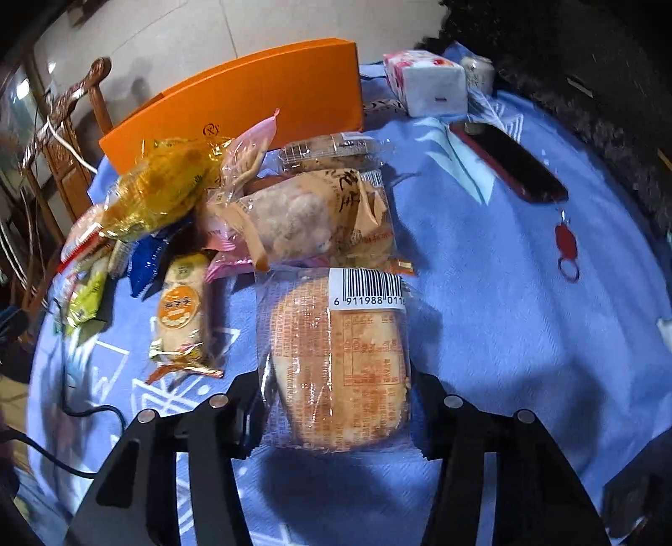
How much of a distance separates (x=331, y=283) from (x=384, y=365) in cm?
3.8

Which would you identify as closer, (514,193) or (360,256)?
(360,256)

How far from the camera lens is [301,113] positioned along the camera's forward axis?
0.23m

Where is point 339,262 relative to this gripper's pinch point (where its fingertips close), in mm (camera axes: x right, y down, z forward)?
(0, -49, 4)

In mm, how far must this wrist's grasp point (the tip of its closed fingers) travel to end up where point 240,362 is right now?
59

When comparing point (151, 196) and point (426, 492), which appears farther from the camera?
point (151, 196)

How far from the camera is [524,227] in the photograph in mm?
163

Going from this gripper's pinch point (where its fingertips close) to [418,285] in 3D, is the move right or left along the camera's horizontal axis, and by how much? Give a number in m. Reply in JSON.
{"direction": "right", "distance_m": 0.047}

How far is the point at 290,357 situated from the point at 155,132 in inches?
12.11

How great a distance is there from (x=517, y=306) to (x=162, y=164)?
0.24 meters

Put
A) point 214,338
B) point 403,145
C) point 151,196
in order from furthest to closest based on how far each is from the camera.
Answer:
point 403,145 > point 214,338 > point 151,196

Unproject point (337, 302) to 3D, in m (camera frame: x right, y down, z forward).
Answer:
(0.000, 0.006, 0.101)

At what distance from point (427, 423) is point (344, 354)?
39 mm

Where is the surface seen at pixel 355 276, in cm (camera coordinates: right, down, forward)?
(0.7, -0.4, 10.4)

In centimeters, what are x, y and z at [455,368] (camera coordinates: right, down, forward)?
(6.3, 4.3, 12.2)

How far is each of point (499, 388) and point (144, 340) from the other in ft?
0.80

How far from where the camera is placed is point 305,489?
0.311 feet

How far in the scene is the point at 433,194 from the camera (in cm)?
18.9

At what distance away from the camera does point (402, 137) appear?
25.4 centimetres

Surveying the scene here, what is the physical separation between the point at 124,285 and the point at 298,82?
10.66 inches

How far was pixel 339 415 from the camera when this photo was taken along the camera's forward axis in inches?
3.30

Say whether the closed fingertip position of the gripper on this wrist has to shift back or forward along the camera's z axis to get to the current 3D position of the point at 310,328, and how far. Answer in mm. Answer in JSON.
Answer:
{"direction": "back", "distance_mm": 31}

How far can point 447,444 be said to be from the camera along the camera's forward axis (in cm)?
6.1

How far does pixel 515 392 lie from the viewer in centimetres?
10.7

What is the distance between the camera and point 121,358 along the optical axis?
0.15 meters

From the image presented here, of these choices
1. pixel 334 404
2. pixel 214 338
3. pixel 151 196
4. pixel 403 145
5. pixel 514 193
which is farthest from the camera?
pixel 403 145
